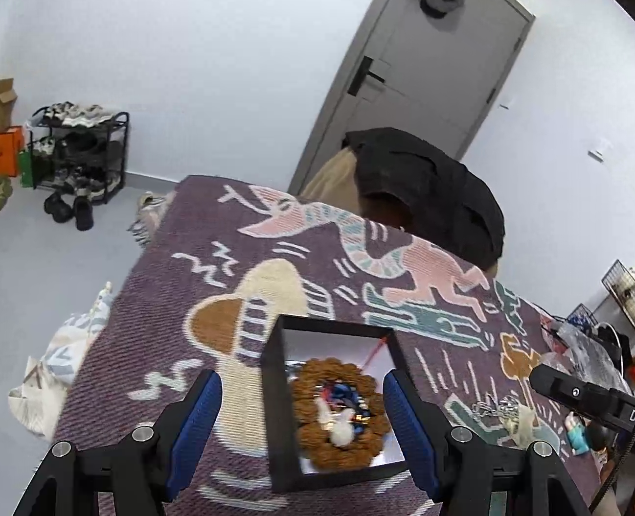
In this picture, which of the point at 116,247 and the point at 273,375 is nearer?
the point at 273,375

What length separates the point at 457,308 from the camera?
0.444m

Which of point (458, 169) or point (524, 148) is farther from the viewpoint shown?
point (524, 148)

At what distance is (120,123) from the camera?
4.093ft

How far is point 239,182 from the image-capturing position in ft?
1.362

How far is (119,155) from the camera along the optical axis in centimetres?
138.2

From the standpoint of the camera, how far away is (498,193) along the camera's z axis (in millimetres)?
1318

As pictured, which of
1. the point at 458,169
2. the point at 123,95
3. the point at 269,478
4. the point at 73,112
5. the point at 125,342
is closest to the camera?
the point at 269,478

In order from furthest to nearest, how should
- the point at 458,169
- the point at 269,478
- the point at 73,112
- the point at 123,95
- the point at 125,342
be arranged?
the point at 123,95
the point at 73,112
the point at 458,169
the point at 125,342
the point at 269,478

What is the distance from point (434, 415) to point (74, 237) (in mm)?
1611

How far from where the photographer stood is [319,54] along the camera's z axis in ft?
4.194

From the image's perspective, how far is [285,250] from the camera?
0.378 m

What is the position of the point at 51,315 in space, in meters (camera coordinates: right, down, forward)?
(-1.019, 0.182, 0.803)

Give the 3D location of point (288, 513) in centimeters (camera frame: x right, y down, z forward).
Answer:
(-1.7, 16.8, 14.6)

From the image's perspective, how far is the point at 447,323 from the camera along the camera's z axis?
1.305ft

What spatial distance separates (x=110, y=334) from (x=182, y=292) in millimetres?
84

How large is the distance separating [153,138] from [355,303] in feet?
5.339

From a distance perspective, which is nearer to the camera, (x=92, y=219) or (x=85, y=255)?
(x=85, y=255)

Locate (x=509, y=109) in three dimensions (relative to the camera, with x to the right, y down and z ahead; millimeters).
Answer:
(1075, -864, 1291)

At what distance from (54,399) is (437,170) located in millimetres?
879

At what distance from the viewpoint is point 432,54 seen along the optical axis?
1.270 metres

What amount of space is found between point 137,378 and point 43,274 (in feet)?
4.200

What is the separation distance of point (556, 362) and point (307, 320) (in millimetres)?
520
